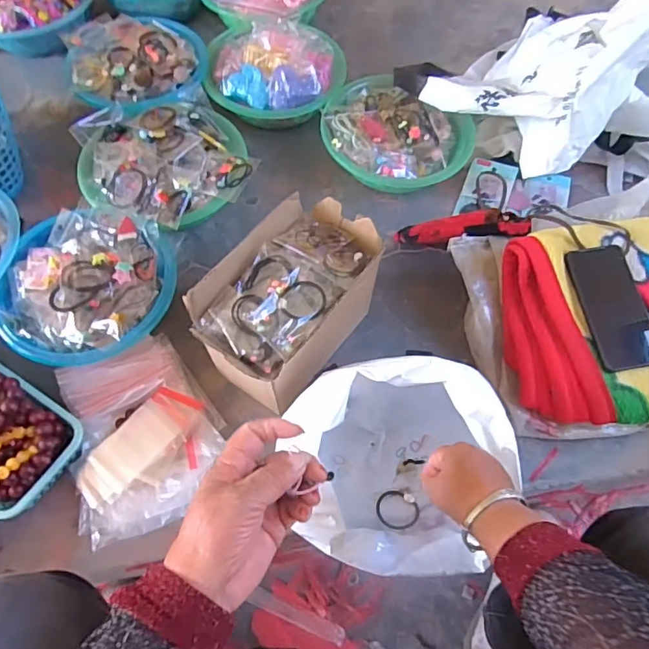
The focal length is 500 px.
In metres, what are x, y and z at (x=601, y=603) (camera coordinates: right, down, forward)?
(0.176, 0.177, 0.313)

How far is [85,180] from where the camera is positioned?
2.400ft

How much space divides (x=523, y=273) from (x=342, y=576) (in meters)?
0.504

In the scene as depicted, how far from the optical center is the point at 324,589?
0.732 meters

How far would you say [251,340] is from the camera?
0.541 m

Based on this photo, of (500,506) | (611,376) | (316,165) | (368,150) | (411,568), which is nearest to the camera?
(500,506)

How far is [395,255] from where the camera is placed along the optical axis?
0.778m

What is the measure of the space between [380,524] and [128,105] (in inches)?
27.98

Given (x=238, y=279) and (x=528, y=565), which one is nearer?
(x=528, y=565)

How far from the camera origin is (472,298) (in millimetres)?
670

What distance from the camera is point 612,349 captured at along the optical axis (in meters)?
0.619

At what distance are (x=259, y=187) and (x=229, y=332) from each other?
0.381 metres

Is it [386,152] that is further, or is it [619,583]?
[386,152]

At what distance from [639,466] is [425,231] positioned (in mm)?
416

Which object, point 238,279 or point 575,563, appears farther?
point 238,279

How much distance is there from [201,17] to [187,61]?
0.810 feet

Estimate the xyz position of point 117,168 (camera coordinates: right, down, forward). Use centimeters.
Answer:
(-29.5, -22.1, 72.7)

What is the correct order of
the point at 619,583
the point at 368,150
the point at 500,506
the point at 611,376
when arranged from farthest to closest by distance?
the point at 368,150 → the point at 611,376 → the point at 500,506 → the point at 619,583

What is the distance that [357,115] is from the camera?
0.814 meters

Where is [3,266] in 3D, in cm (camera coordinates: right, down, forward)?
(-41.0, -7.4, 65.5)

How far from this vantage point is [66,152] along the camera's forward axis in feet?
2.926

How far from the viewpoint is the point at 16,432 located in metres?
0.570

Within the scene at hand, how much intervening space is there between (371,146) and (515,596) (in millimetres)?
631
